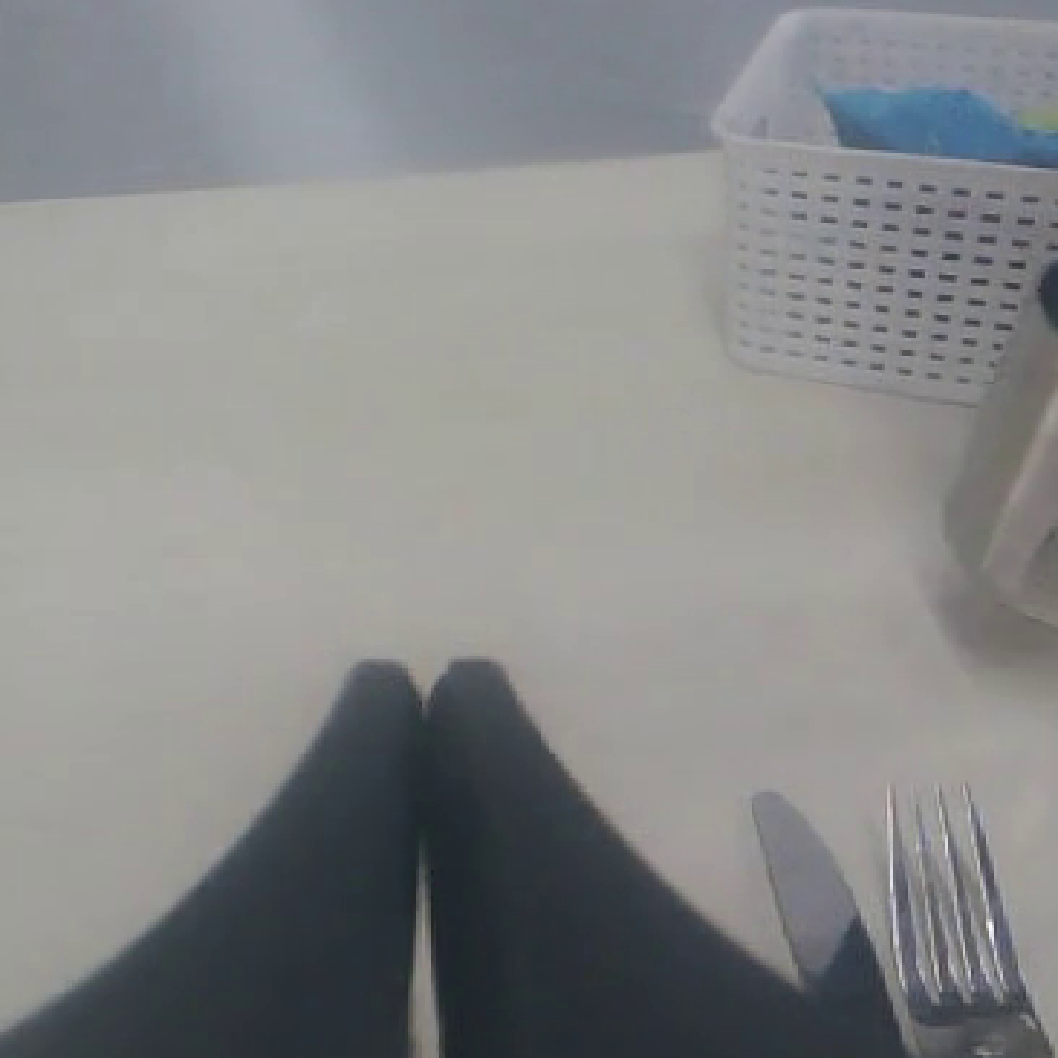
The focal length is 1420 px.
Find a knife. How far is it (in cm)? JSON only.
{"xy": [799, 877], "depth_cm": 32.8}
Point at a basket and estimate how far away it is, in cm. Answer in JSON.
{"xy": [903, 221], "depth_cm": 45.8}
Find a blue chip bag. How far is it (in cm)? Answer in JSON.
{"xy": [961, 125], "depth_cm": 50.0}
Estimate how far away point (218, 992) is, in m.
0.067
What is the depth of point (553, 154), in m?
0.814
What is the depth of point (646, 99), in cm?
79.6
